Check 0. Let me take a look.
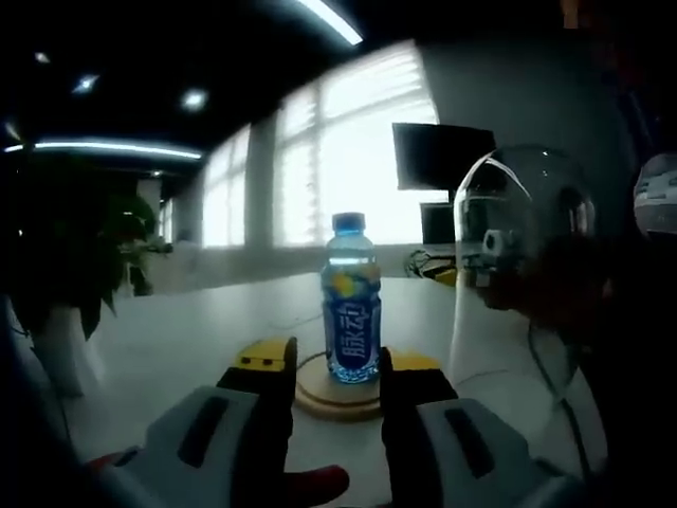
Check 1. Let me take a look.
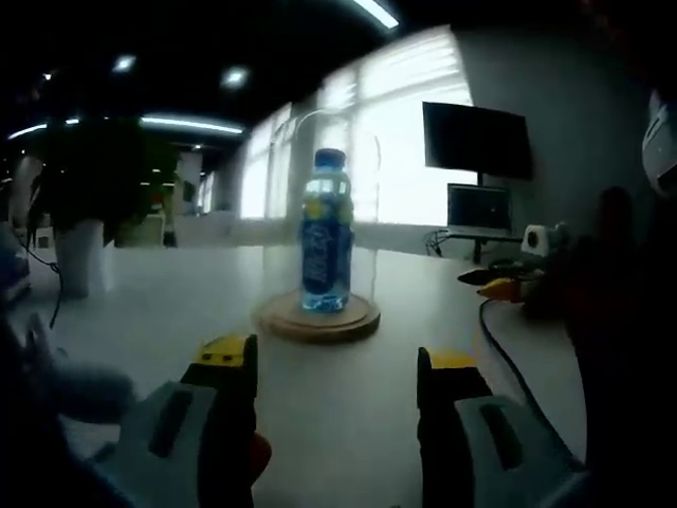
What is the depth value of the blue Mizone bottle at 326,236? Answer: 264 mm
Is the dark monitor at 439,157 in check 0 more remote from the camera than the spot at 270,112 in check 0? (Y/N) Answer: N
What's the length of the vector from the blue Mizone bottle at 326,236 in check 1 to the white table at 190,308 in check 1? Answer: 226 mm
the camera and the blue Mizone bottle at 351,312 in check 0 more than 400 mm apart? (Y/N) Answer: N
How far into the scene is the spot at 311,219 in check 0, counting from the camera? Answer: 2027 mm
